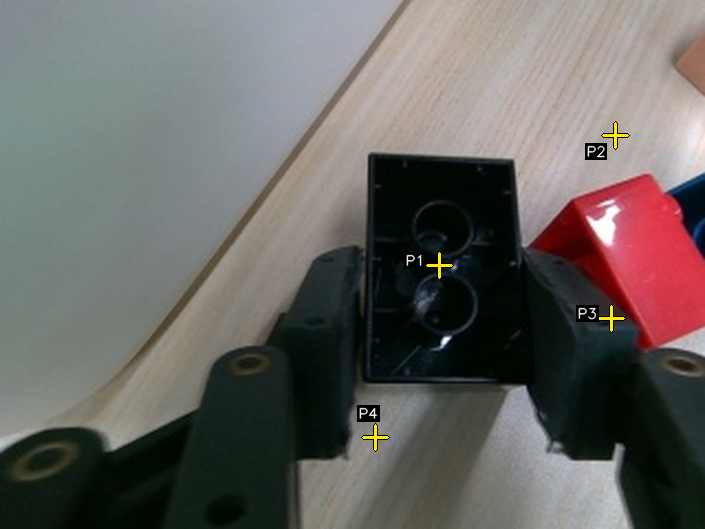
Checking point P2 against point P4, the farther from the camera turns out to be point P2.
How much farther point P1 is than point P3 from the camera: 2.6 centimeters.
